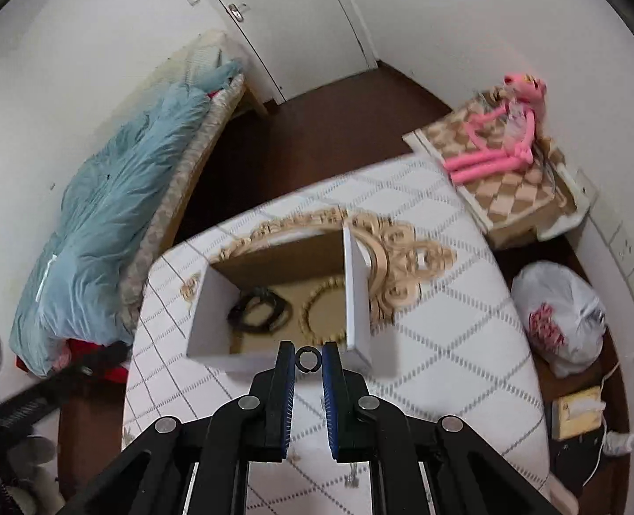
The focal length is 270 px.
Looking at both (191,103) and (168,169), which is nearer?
(168,169)

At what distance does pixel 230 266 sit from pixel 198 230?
121.2cm

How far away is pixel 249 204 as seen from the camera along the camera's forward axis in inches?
52.12

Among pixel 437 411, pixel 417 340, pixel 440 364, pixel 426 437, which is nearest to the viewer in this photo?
pixel 426 437

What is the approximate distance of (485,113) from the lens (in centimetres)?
63.9

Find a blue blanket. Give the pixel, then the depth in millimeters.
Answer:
[107,214], 556 millimeters

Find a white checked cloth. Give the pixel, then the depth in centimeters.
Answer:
(442, 333), 23.2 centimeters

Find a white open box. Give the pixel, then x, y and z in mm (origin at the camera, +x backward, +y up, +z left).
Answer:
(217, 307), at (-312, -59, 121)

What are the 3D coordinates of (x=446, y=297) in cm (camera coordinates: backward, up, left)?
(-25.0, -3.8, -13.0)

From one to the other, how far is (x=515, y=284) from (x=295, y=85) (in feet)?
7.275

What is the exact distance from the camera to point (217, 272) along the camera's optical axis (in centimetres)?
32.5

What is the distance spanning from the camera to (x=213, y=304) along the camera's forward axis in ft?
1.005

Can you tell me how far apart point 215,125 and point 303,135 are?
58.1 cm

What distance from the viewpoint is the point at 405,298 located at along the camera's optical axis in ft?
0.881

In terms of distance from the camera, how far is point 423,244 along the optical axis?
29.6 cm

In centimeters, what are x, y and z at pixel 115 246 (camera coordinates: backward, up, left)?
(-53.0, 3.7, 48.6)

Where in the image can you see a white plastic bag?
(561, 311)

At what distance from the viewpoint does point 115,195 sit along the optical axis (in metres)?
0.617

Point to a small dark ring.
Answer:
[308,360]

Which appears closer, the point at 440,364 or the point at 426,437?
the point at 426,437

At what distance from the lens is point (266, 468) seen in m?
0.213

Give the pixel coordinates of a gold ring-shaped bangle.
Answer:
[325,318]

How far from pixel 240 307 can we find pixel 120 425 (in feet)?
3.947
